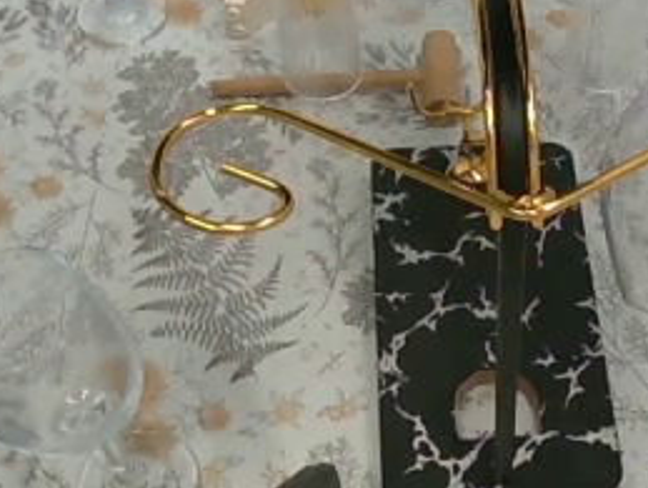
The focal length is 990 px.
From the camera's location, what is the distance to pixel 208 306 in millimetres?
657

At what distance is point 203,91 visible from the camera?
76.9 centimetres

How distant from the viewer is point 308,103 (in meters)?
0.753

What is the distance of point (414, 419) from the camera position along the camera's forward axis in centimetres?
57.4

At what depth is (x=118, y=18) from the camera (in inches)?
32.01

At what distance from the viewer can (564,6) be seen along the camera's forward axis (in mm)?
791

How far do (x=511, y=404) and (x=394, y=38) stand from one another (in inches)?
15.41

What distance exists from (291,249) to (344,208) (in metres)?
0.047

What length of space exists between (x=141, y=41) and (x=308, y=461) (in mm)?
377

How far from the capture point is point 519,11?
0.391m

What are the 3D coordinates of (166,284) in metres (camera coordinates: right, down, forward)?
(-0.100, 0.027, 0.671)

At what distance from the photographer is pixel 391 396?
0.584 metres

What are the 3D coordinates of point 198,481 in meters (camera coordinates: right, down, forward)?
(-0.073, 0.140, 0.587)

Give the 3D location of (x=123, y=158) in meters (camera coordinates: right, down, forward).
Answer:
(-0.137, -0.057, 0.737)

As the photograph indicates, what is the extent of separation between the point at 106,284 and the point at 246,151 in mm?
138

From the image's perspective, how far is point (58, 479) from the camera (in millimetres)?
598

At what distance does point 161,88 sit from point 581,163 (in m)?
0.314
